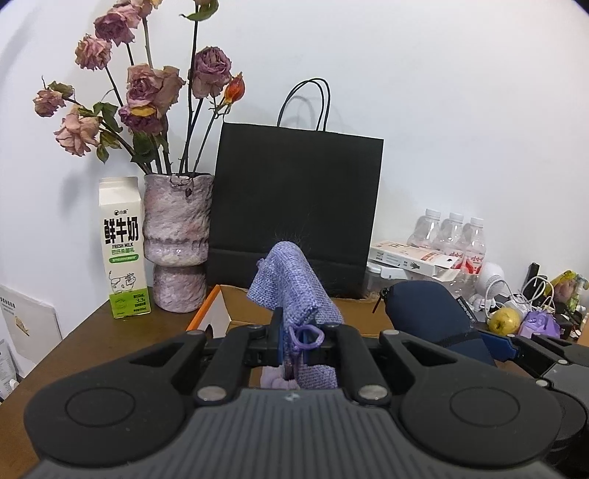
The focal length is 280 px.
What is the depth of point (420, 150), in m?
0.489
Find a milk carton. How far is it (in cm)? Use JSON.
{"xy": [123, 247], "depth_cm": 37.5}
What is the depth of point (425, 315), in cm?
16.8
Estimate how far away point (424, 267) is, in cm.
40.0
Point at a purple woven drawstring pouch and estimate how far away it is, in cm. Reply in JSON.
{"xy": [294, 290], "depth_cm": 13.2}
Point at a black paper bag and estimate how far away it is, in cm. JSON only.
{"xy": [298, 206], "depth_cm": 40.9}
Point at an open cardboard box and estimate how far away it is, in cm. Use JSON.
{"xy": [239, 306], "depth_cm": 43.3}
